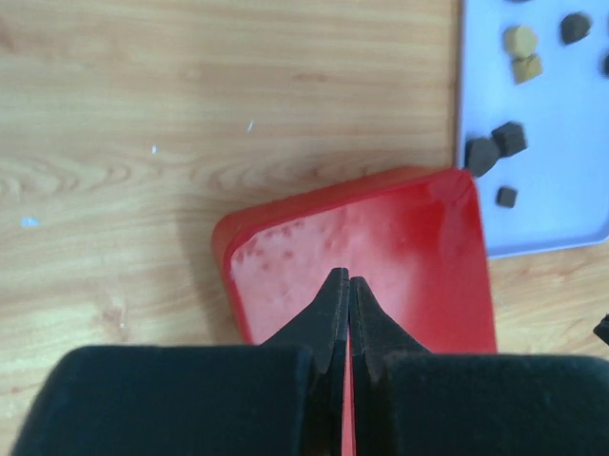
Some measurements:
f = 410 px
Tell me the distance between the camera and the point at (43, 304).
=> 27.3 cm.
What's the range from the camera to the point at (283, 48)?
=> 28.9 cm.
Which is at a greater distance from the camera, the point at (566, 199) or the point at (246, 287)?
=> The point at (566, 199).
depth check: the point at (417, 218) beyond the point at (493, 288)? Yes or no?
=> No.
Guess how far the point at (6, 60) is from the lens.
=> 24.6 cm.
